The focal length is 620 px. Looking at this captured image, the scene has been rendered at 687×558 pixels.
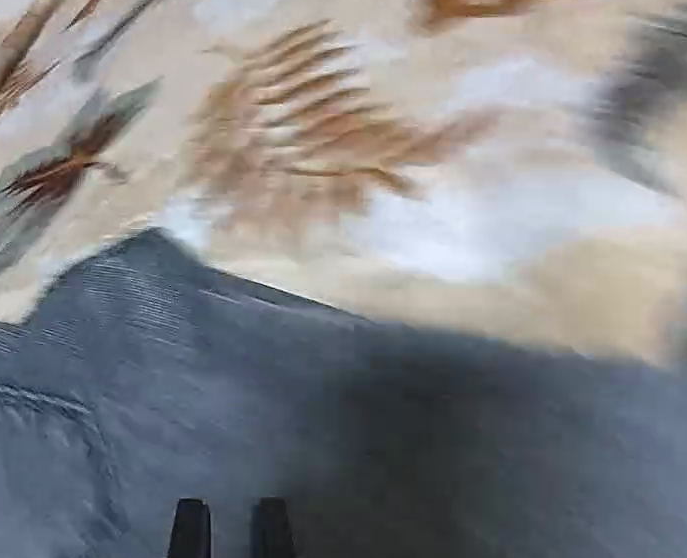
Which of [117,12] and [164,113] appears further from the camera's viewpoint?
[117,12]

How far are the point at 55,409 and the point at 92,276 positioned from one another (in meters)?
0.06

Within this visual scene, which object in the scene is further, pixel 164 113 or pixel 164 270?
pixel 164 113

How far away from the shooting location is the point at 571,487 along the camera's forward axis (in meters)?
0.16

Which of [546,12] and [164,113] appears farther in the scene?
[164,113]

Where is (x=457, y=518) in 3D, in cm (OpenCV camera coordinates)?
(3.5, 6.7, 16.4)

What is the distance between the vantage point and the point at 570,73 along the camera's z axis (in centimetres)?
24.1

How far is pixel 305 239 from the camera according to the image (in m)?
0.25

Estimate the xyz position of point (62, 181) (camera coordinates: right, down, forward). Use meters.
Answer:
(-0.167, -0.063, 0.341)

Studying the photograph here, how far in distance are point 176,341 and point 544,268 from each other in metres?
0.13

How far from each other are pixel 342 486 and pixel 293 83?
20.8cm

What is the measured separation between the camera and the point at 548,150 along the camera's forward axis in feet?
0.72

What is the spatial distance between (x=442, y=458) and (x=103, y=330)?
0.474ft

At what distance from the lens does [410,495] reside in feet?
0.57

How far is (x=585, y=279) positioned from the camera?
0.18m

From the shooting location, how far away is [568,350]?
17.9cm

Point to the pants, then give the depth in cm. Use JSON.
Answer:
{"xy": [461, 508], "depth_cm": 16.6}

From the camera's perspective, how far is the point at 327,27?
322mm
